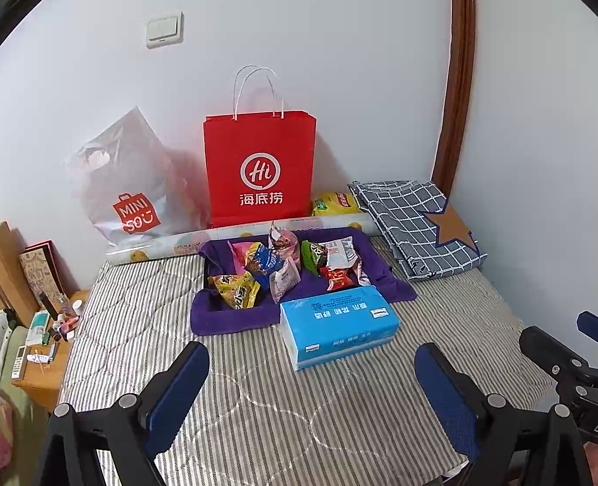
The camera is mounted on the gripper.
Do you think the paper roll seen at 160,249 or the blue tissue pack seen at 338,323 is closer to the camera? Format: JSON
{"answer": "blue tissue pack"}

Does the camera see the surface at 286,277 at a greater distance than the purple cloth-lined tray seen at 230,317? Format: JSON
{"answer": true}

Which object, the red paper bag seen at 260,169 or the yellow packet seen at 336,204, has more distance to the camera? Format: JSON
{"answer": "yellow packet"}

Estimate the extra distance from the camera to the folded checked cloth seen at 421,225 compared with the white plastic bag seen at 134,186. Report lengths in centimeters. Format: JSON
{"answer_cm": 16.5}

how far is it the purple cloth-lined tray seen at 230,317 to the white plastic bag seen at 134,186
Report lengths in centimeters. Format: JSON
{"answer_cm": 32.7}

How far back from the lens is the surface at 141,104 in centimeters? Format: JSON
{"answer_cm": 49.7}

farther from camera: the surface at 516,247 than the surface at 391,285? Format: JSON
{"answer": true}

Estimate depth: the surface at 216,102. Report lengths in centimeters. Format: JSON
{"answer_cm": 55.2}

